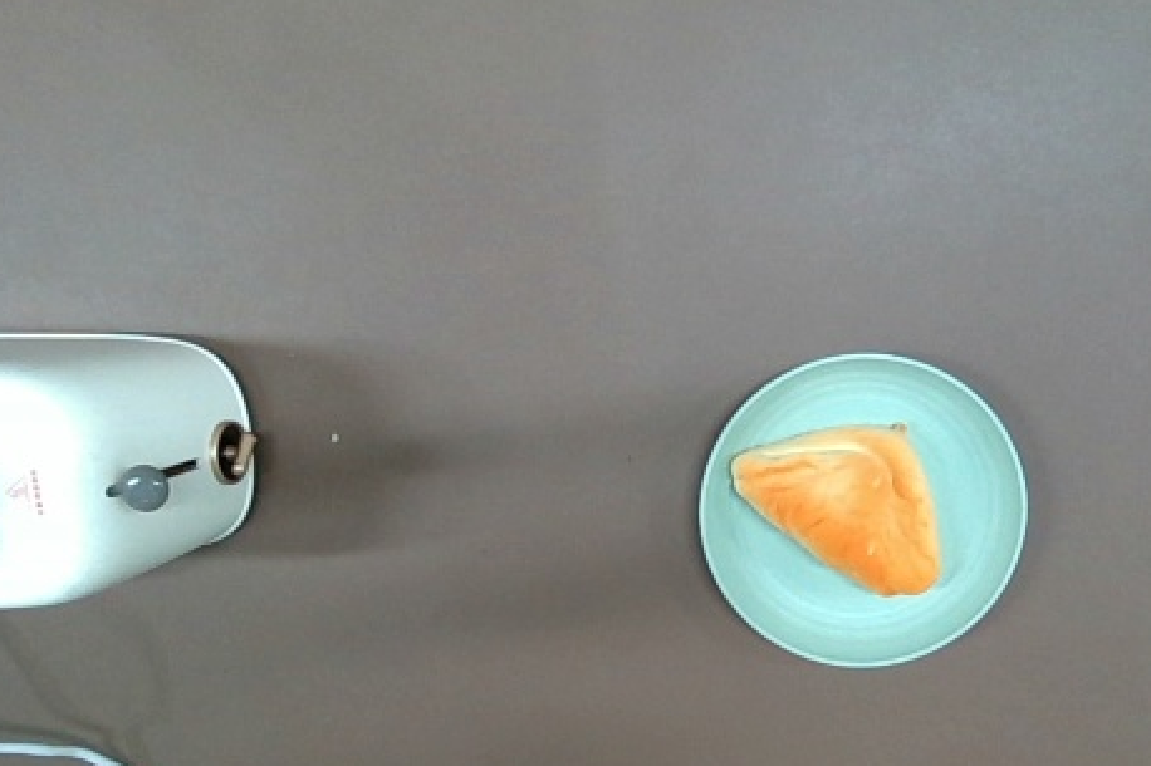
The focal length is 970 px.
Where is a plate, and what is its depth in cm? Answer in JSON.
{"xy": [802, 606], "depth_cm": 62.2}
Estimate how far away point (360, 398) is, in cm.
62.3
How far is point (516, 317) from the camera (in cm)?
60.4
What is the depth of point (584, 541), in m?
0.634
